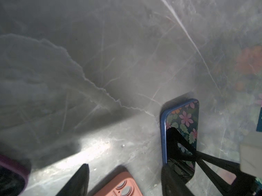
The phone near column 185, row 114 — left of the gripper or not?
No.
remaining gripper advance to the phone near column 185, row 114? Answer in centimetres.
Along where the gripper points, the separation between its tips and the phone near column 185, row 114 is 9 cm.
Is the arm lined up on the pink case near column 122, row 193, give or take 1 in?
No.
